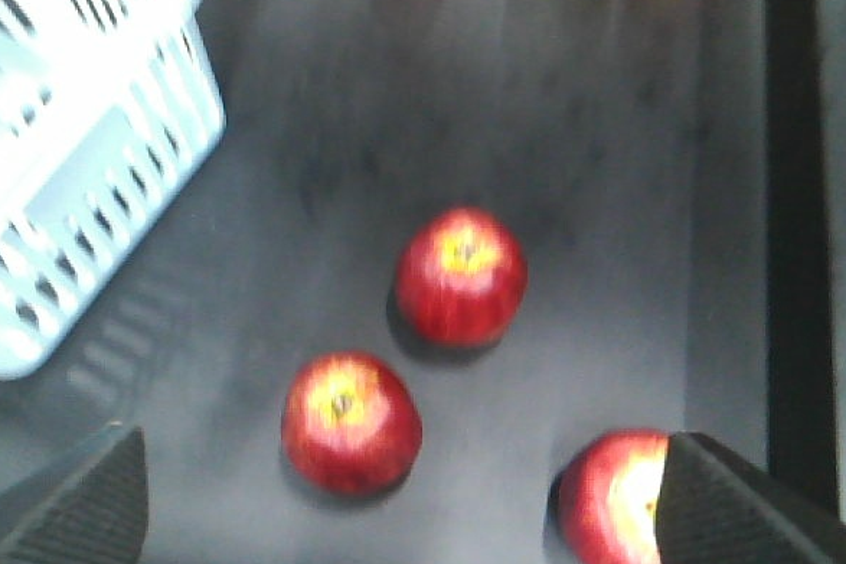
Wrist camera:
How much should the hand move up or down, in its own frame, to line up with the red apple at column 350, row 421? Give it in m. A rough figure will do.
down by 0.11

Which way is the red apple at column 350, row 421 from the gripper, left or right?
left

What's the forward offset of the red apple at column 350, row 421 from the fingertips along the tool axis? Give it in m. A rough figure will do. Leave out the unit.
0.19

